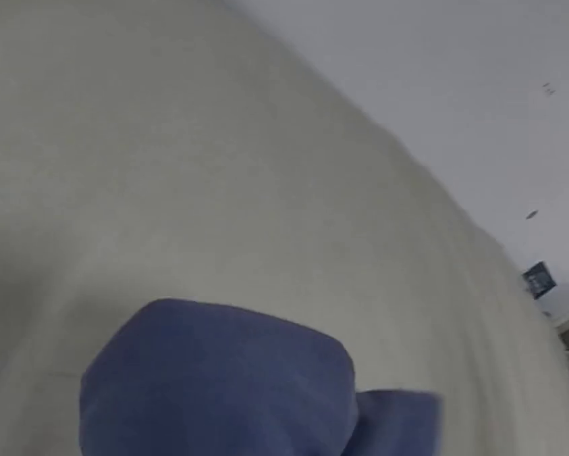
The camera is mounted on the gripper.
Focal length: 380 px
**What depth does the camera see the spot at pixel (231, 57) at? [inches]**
20.0 inches

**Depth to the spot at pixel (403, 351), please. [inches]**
12.1 inches

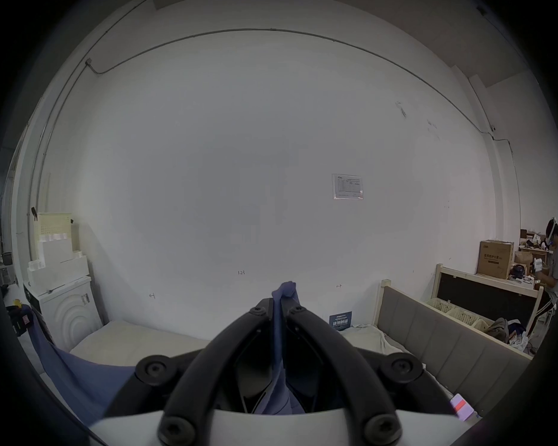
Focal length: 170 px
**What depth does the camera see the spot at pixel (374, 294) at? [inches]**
41.3 inches

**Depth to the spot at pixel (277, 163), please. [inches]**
38.2 inches

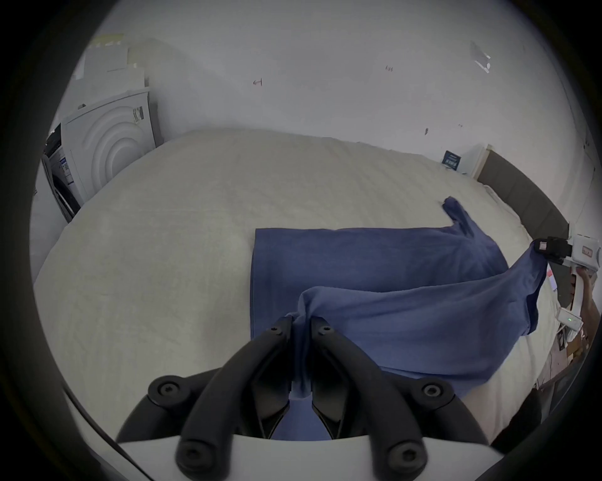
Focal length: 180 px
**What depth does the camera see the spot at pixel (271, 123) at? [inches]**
31.5 inches

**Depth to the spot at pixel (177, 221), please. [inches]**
10.0 inches

